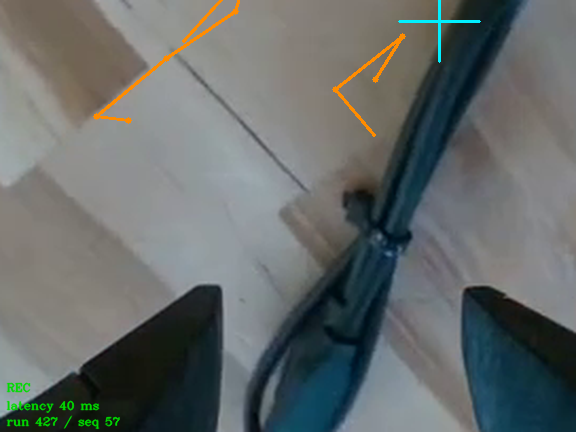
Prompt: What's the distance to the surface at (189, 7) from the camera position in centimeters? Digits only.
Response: 13.2

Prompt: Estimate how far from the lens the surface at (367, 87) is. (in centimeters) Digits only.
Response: 13.5

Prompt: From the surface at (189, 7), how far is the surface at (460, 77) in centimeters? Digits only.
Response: 5.3

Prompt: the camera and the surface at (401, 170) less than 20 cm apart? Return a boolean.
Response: true

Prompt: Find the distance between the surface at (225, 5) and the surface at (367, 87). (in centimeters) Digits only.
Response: 3.2

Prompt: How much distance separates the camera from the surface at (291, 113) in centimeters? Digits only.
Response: 13.9

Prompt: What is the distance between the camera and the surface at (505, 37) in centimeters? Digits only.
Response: 12.5

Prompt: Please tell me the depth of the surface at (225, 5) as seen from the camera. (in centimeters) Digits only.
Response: 13.1

